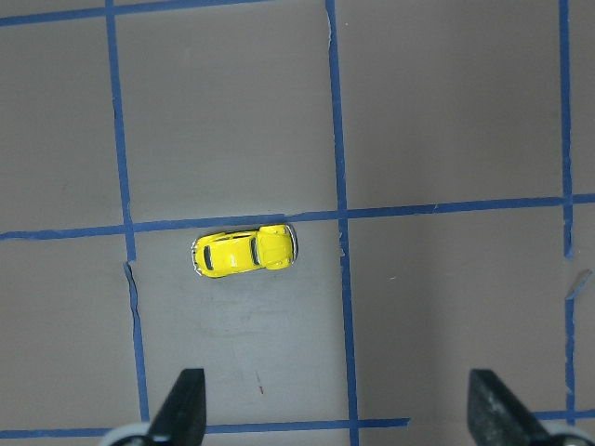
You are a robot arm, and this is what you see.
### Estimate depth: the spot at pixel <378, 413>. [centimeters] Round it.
49 centimeters.

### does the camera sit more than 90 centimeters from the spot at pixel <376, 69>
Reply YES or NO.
NO.

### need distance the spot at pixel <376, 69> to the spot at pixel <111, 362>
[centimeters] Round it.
45 centimeters.

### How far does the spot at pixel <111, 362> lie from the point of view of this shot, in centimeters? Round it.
50 centimeters.

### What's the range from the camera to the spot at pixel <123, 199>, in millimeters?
485 millimeters.

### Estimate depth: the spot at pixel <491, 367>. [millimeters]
480 millimeters.

